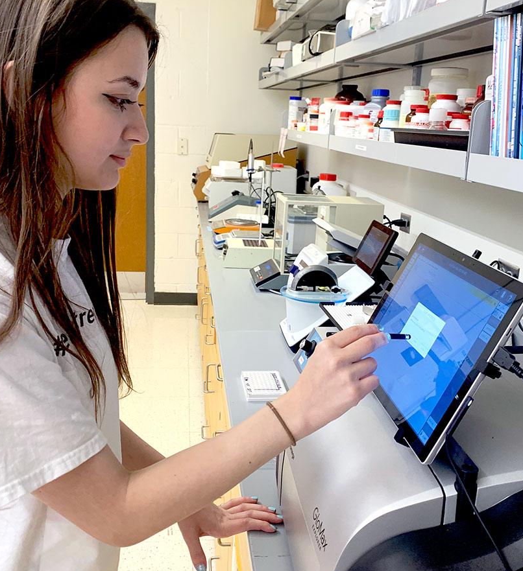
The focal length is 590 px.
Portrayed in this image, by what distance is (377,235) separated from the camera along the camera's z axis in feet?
6.51

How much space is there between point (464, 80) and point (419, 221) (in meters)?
0.72

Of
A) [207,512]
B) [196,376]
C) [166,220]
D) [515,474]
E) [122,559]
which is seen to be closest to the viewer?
[515,474]

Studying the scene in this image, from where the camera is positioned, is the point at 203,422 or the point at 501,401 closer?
the point at 501,401

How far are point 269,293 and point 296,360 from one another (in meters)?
0.84

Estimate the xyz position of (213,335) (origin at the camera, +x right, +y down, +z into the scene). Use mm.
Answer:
(-202, 209, 2485)

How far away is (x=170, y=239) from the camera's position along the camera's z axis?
4582 millimetres

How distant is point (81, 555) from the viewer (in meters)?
0.86

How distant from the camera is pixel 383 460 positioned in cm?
74

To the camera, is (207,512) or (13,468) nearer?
(13,468)

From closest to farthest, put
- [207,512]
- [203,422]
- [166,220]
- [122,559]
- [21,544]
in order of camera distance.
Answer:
[21,544] < [207,512] < [122,559] < [203,422] < [166,220]

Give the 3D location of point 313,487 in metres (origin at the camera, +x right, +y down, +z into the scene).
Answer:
(0.07, 0.27, 0.78)

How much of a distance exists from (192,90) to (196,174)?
1.99 feet

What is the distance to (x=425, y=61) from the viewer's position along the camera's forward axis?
2.15m

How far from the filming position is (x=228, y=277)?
2548mm

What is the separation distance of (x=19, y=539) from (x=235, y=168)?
3.08 m

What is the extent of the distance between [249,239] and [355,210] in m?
0.73

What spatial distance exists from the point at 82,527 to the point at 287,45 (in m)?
3.19

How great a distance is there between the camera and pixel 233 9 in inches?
165

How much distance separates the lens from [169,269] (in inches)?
183

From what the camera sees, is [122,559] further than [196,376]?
No

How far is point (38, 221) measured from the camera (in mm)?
748

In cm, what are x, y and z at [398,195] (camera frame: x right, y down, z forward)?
(56, -37, 242)
